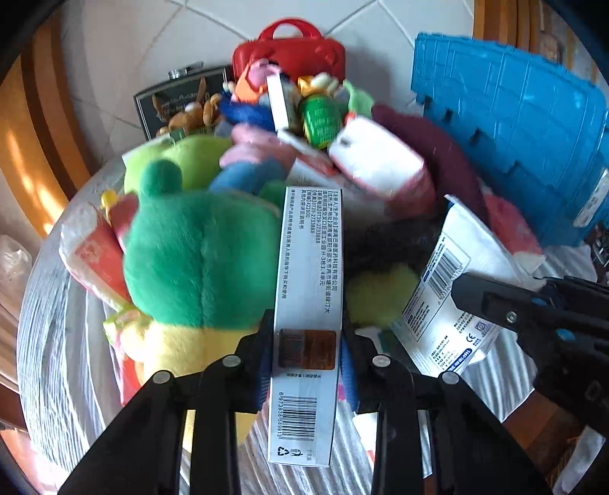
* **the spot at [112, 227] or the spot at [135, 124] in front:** The spot at [112, 227]
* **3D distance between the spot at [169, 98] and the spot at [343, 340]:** 676 mm
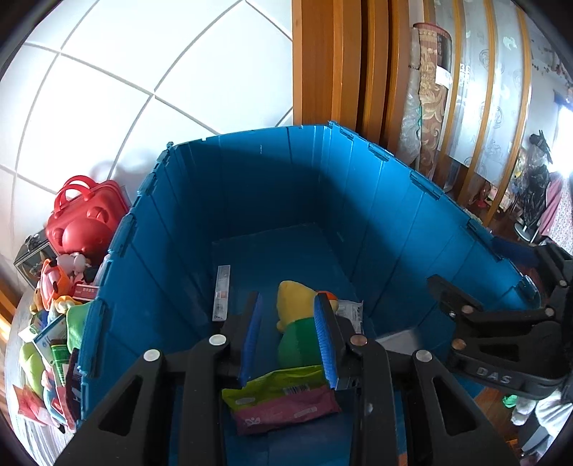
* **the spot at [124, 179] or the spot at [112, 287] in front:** The spot at [112, 287]
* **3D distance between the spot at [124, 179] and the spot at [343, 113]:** 746 mm
